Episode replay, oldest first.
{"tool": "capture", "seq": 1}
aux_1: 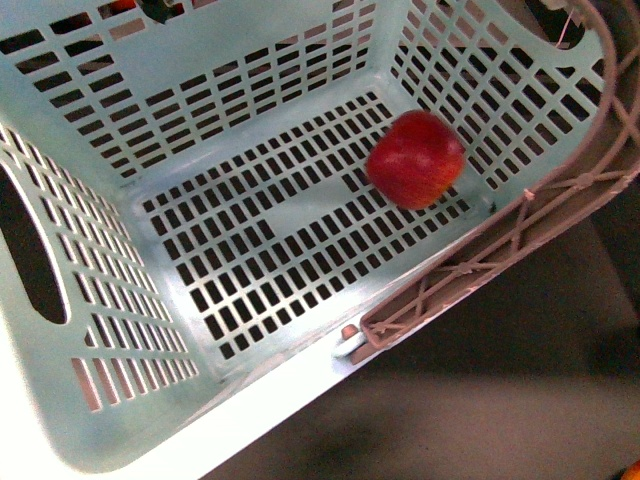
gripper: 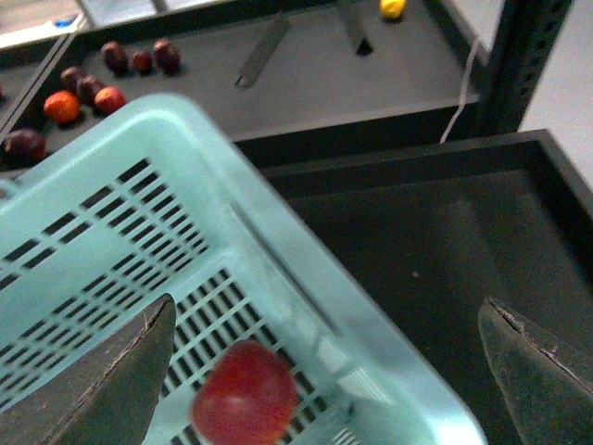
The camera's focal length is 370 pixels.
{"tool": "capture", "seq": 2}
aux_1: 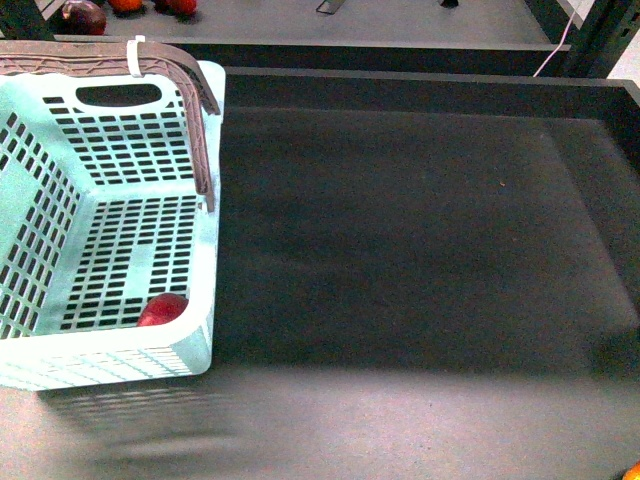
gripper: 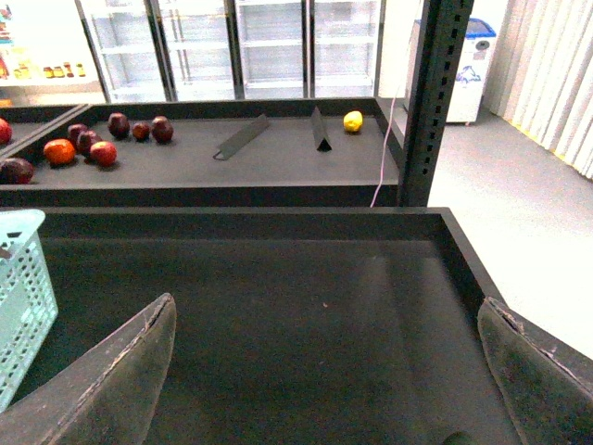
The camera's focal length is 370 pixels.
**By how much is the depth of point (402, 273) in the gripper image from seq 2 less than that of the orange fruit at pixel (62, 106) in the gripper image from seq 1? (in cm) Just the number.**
28.0

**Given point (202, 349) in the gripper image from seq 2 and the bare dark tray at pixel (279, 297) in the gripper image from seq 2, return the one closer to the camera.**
point (202, 349) in the gripper image from seq 2

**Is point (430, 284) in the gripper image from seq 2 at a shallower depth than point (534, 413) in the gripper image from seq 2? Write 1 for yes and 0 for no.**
0

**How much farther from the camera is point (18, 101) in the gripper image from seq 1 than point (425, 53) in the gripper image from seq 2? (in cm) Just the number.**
36.5

